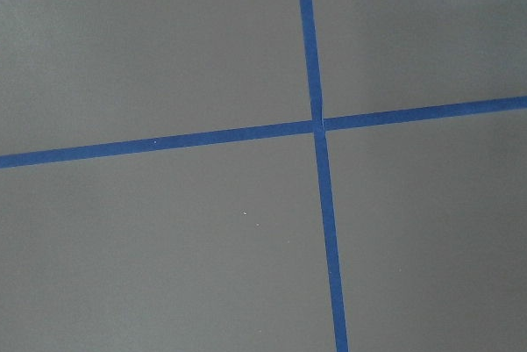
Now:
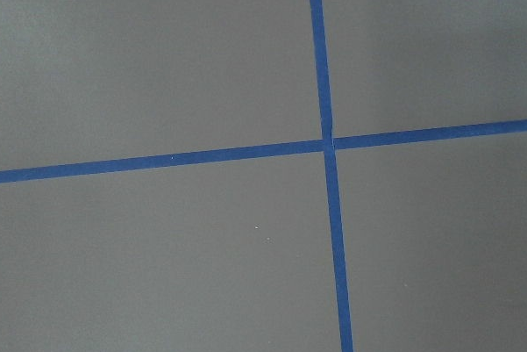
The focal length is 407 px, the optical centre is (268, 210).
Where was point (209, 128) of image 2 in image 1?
[193, 110]
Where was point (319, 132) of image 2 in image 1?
[309, 112]
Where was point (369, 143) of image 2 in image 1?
[360, 123]
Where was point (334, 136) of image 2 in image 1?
[324, 116]
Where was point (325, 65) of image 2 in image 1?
[314, 42]
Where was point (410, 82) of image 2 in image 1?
[402, 58]
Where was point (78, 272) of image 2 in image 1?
[60, 263]
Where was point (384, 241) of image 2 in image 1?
[377, 225]
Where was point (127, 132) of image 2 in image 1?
[108, 116]
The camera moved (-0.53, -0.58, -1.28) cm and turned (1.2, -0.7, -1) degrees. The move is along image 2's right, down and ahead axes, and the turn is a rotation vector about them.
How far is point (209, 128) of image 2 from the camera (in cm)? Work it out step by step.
In image 1: (193, 110)
Lens distortion: small
With the camera's turn undone = (193, 110) rotated by (-1.2, 0.7, 1) degrees = (200, 118)
Parallax in y = 118 - 128 = -10 px
Pixels from centre = 118 - 210 = -92 px
Depth = (focal length · move down - pixels from centre · move ahead) / parallax = (407 · (-0.58) - (-92) · (-1.28)) / (-10) = (-236.06 - 117.76) / (-10) = -353.82 / (-10) = 35.4 cm
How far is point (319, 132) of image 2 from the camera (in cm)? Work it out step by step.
In image 1: (309, 112)
Lens distortion: small
With the camera's turn undone = (309, 112) rotated by (-1.2, 0.7, 1) degrees = (315, 122)
Parallax in y = 122 - 132 = -10 px
Pixels from centre = 122 - 210 = -88 px
Depth = (focal length · move down - pixels from centre · move ahead) / parallax = (407 · (-0.58) - (-88) · (-1.28)) / (-10) = (-236.06 - 112.64) / (-10) = -348.7 / (-10) = 34.9 cm
